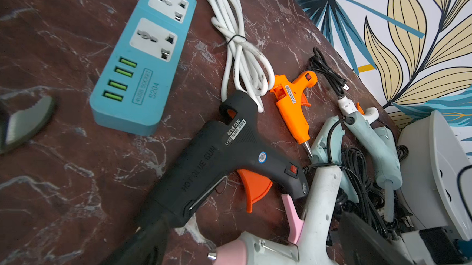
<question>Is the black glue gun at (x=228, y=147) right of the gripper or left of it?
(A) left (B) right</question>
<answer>A</answer>
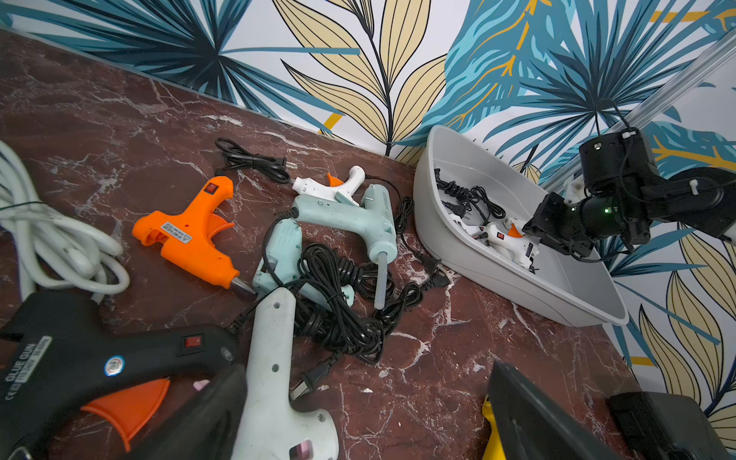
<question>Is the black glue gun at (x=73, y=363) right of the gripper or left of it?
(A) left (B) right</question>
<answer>A</answer>
